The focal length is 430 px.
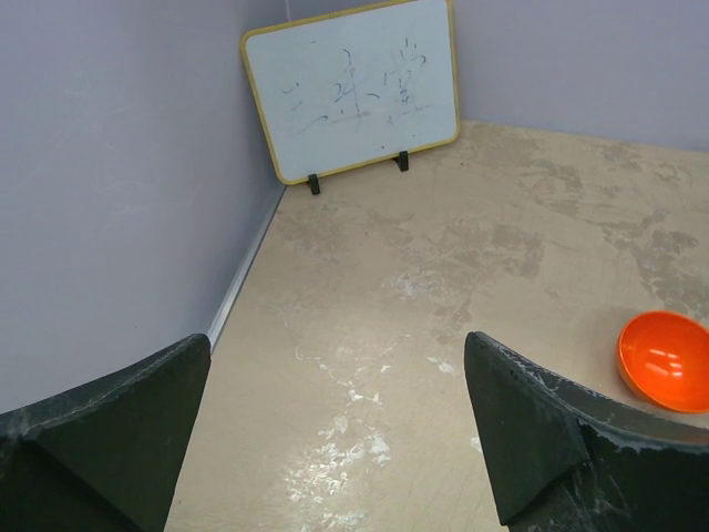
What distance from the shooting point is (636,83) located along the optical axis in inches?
24.70

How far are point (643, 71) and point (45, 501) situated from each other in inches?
30.66

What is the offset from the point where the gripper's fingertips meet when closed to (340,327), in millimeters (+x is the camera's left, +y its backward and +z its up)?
(17, -407, -49)

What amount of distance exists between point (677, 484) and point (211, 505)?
505 mm

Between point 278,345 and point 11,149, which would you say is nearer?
point 11,149

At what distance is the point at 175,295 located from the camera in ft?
1.703

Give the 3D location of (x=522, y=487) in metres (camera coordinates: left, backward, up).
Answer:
(-0.037, -0.097, -0.049)

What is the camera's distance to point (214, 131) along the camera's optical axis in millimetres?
539

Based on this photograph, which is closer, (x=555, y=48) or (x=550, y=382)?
(x=550, y=382)

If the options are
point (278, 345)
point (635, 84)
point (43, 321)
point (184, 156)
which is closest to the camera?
point (43, 321)

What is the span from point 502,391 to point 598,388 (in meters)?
0.468

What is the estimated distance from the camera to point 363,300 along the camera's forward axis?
1.882 ft

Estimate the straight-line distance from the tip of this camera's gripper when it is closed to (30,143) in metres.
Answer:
0.318

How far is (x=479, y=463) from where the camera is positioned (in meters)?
0.464

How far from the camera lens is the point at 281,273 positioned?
60.3 centimetres

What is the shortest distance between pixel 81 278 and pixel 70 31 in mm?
202

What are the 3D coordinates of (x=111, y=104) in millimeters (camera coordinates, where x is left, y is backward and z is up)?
(224, -383, 148)

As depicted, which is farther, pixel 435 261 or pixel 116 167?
pixel 435 261

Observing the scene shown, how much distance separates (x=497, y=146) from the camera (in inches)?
27.74

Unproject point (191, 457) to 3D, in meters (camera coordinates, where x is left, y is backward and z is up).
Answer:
(0.191, -0.484, -0.212)

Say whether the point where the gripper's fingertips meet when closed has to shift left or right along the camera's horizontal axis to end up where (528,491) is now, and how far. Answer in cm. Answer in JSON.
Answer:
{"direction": "right", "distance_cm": 4.5}

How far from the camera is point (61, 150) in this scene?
1.129 ft

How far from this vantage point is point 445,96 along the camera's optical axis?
65.9 cm

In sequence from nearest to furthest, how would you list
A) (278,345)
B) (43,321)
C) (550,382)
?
(550,382) → (43,321) → (278,345)

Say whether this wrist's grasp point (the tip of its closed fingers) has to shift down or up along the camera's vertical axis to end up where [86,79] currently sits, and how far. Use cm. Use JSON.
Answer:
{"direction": "up", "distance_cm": 18.4}

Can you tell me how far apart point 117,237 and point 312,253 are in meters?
0.261

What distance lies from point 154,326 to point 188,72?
288 mm
